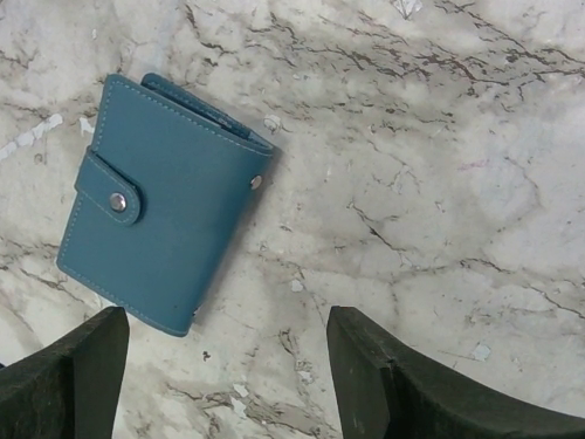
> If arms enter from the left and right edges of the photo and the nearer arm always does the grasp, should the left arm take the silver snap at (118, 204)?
Yes.
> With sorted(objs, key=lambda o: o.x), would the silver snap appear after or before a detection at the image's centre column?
Before.
